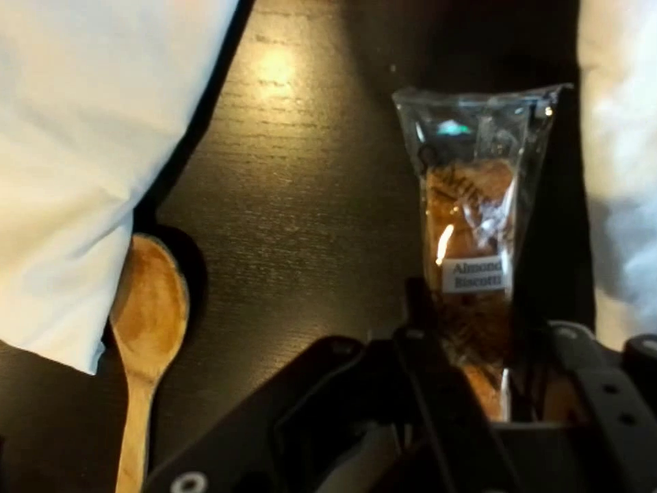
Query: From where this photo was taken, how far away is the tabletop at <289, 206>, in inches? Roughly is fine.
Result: about 9 inches
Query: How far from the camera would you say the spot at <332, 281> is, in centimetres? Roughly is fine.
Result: about 24 centimetres
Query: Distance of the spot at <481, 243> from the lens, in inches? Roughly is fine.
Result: about 6 inches
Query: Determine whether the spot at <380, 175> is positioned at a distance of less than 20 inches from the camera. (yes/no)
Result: yes
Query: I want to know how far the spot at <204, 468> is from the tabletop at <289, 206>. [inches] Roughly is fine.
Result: about 6 inches
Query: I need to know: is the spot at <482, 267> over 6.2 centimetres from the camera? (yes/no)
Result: yes
